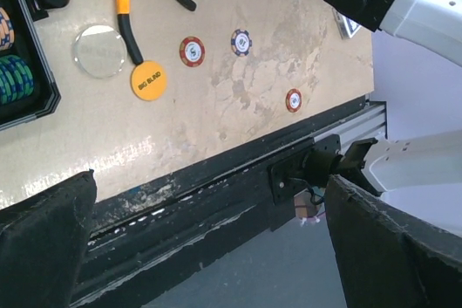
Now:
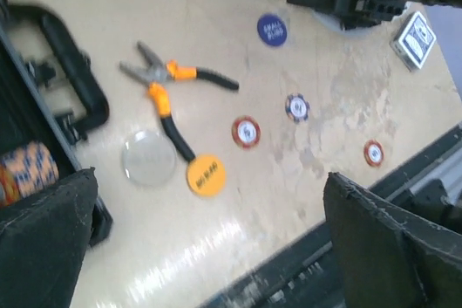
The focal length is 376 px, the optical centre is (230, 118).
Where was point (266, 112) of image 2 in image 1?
[213, 39]
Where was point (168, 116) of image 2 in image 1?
[126, 16]
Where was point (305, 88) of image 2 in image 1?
[252, 27]
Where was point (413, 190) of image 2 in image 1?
[316, 139]
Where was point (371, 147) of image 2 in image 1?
[293, 95]
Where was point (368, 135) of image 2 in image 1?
[293, 83]
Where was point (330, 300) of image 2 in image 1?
[229, 212]
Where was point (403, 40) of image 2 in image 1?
hidden
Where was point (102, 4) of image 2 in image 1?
out of view
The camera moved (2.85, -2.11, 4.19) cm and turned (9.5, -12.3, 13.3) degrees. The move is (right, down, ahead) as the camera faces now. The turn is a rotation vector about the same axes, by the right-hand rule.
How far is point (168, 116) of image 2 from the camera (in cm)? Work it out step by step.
Same point in image 1: (126, 16)
Lens distortion: small
With the camera's turn undone = (126, 16) rotated by (-9.5, 12.3, -13.3) degrees = (198, 99)
Parallax in x = 198 - 168 = 30 px
Pixels from centre = 198 - 230 = -32 px
Depth = (focal length · move right - pixels from centre · move ahead) / parallax = (376 · 2.85 - (-32) · 4.19) / 30 = (1071.6 - (-134.08)) / 30 = 1205.68 / 30 = 40.2 cm
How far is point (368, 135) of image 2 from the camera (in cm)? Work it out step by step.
Same point in image 1: (293, 83)
Lens distortion: small
With the camera's turn undone = (293, 83) rotated by (-9.5, 12.3, -13.3) degrees = (376, 121)
Parallax in y = 121 - 135 = -14 px
Pixels from centre = 121 - 118 = 3 px
Depth = (focal length · move down - pixels from centre · move ahead) / parallax = (376 · (-2.11) - 3 · 4.19) / (-14) = (-793.36 - 12.57) / (-14) = -805.93 / (-14) = 57.6 cm
